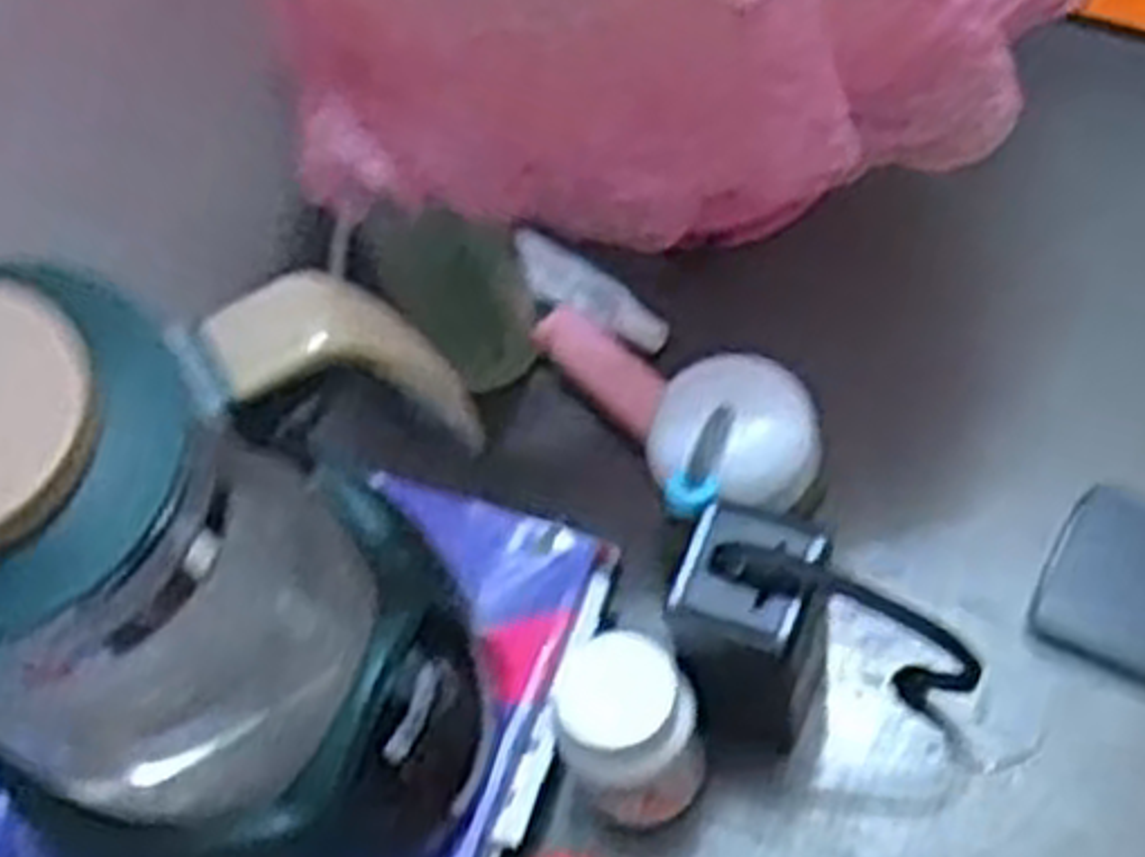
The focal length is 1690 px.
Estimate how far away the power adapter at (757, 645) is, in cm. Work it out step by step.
Edges: (748, 507), (748, 750)
True span ≈ 9.5 cm
Span in the image = 750 − 507 = 243 px
Depth = focal length × true span / span in the image = 1690 × 9.5 / 243 = 66.1 cm
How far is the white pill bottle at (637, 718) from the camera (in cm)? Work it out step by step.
Edges: (627, 629), (627, 831)
True span ≈ 7.9 cm
Span in the image = 831 − 629 = 202 px
Depth = focal length × true span / span in the image = 1690 × 7.9 / 202 = 66.1 cm
